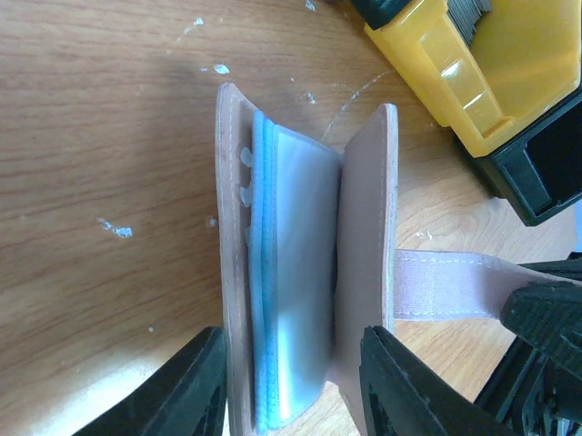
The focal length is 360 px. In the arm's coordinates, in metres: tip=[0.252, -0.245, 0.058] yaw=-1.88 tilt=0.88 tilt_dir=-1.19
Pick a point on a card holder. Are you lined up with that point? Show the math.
Card holder: at (385, 282)
Going straight down, the gripper lands at: (272, 342)
Offset right in the picture ≈ 0.024 m
Offset up in the picture ≈ 0.017 m
Picture right, in the arm's axes = (cos(yaw), sin(yaw)) = (cos(-1.88), sin(-1.88)) = (-0.304, -0.953)
Picture up, in the arm's axes = (-sin(yaw), cos(yaw)) = (0.953, -0.304)
Move = offset right · picture right + offset up · picture up = 0.024 · (-0.304, -0.953) + 0.017 · (0.953, -0.304) = (0.009, -0.028) m
New position = tip + move = (0.252, -0.245) + (0.009, -0.028) = (0.261, -0.273) m
Length of the move = √(0.009² + (-0.028)²) = 0.029 m
Lined up (within 0.02 m)? 0.029 ≥ 0.02, so no
